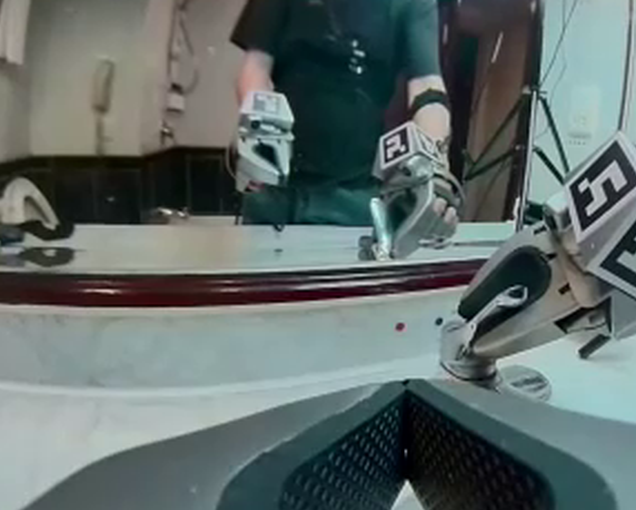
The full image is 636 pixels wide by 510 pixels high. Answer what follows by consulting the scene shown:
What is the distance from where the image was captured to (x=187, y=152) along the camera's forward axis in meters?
2.04

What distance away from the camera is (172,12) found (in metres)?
1.61

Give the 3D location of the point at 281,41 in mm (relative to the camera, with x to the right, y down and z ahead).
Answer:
(-112, -522, 748)

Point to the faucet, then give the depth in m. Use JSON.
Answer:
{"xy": [481, 366], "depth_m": 0.263}

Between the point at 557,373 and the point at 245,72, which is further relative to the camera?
the point at 245,72

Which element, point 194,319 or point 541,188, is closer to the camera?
point 194,319

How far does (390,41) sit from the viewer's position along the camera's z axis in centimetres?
75.6

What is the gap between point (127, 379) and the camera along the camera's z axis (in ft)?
1.11

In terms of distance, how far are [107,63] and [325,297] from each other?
1.65m

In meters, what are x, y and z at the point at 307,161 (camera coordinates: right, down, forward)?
(-0.032, -0.246, 0.878)

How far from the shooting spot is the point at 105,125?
1.43 m

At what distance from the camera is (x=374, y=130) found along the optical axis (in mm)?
864

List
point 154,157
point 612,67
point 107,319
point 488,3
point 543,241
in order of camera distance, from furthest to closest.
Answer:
point 154,157 → point 488,3 → point 612,67 → point 107,319 → point 543,241

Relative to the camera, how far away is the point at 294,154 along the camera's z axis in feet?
2.85

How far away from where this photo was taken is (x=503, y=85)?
1.30 meters

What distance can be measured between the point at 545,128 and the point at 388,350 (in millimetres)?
729

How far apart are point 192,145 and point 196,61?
50.9cm

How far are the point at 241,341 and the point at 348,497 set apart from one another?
0.901ft
